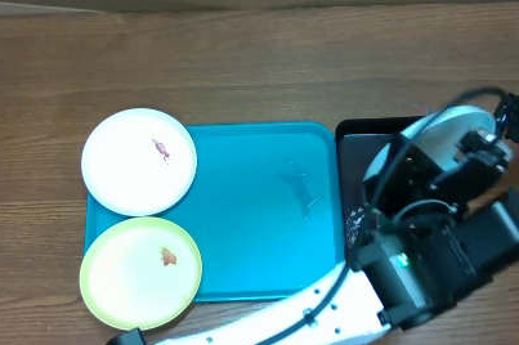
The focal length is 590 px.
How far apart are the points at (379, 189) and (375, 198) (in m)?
0.013
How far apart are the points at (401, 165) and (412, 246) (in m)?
0.116
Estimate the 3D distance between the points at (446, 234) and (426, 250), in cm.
2.3
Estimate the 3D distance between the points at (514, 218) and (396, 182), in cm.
13.3
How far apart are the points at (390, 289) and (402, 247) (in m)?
0.037
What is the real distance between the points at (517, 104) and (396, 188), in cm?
35.0
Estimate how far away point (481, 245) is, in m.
0.482
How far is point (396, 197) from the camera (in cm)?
59.0
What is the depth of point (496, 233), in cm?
47.3
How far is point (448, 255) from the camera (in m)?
0.500
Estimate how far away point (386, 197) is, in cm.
59.2
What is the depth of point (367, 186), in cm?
59.3
